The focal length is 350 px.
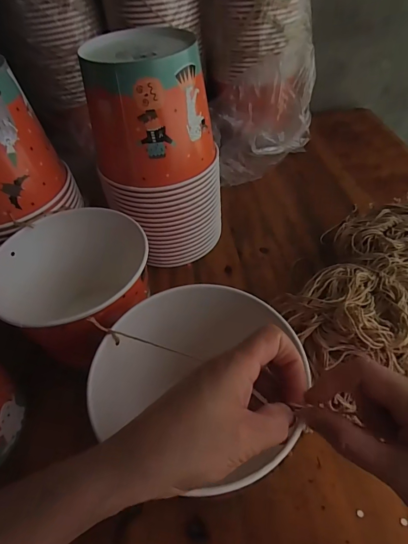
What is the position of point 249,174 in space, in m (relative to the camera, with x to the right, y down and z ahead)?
(0.084, -0.182, 0.649)

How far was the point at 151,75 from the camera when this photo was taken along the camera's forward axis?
1.131 ft

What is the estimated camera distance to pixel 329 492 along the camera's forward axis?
1.049ft

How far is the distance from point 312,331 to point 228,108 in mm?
437

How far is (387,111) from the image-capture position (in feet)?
2.715

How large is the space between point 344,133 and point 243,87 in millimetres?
269

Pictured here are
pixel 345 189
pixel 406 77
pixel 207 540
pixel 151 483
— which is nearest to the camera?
pixel 151 483

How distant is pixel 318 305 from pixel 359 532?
0.660ft

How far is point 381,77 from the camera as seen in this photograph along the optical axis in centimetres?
77.6

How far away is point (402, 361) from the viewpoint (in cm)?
34.2

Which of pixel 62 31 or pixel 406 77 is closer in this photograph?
pixel 62 31

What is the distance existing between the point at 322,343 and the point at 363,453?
0.503ft

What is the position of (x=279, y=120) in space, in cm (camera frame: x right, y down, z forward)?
(12.6, -25.5, 58.6)

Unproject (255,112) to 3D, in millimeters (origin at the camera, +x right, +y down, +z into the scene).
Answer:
(91, -282, 617)

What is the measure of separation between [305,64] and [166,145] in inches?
14.16

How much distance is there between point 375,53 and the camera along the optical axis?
744 millimetres

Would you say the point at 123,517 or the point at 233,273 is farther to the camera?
the point at 233,273

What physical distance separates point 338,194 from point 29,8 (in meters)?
0.542

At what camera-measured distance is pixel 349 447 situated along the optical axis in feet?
0.682

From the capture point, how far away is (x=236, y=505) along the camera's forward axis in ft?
1.036

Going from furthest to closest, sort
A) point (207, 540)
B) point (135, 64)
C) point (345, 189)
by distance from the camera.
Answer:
point (345, 189)
point (135, 64)
point (207, 540)

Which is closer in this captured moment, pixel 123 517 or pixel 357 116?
pixel 123 517

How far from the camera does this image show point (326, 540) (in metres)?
0.297
